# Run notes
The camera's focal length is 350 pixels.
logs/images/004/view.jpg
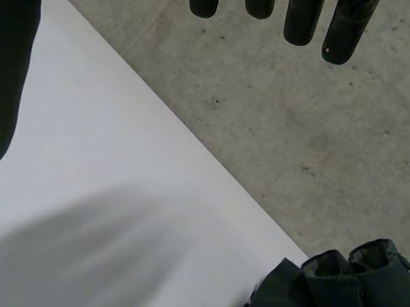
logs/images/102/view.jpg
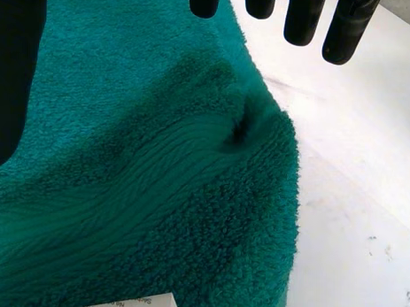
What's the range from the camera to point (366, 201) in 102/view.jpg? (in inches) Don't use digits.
Nine inches.
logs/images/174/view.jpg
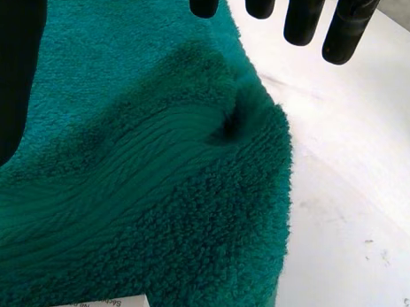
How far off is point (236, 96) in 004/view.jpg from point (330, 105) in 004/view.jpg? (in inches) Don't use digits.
Six inches.
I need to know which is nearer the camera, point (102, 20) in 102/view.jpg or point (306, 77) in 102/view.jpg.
Point (102, 20) in 102/view.jpg.
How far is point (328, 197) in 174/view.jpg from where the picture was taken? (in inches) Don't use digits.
Nine inches.
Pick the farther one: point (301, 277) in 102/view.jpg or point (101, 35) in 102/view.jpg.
Point (101, 35) in 102/view.jpg.
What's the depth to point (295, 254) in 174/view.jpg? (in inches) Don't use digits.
Seven inches.
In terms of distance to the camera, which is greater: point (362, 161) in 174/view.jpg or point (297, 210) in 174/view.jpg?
Point (362, 161) in 174/view.jpg.
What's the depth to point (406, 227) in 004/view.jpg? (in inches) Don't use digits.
Twenty-four inches.
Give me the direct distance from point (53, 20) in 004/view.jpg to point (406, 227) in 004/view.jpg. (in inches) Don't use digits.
Twenty-seven inches.
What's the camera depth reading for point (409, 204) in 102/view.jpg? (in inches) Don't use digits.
Ten inches.
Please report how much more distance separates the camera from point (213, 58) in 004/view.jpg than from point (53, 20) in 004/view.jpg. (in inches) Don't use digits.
Four inches.
